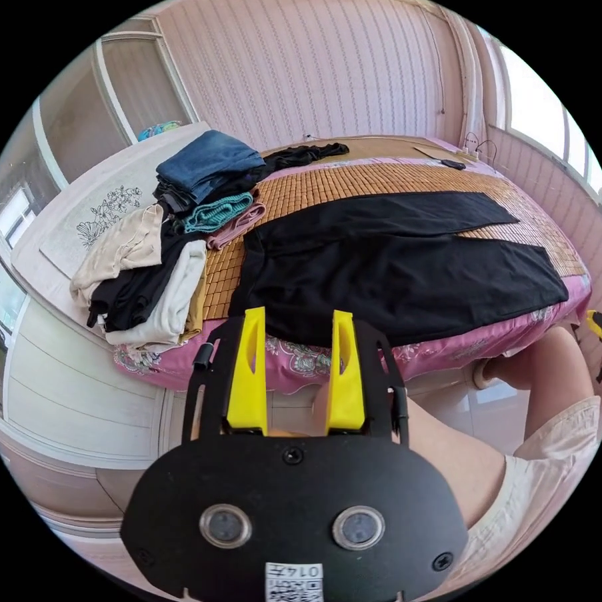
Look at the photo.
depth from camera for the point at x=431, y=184 Seen from the camera, the point at x=431, y=184 lies at a depth of 0.594 metres.
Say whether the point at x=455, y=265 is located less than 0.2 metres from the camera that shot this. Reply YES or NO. NO.
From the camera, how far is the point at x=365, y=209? The camera is separated from the point at x=365, y=209 by 0.501 metres.
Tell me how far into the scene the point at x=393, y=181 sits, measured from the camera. The distance between the lens and the point at x=393, y=181 is 0.640 metres.
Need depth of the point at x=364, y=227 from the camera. The distance between the lens and the point at x=364, y=227 is 0.415 metres.
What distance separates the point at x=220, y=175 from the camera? The distance between the lens and the point at x=220, y=175 is 0.440 metres.
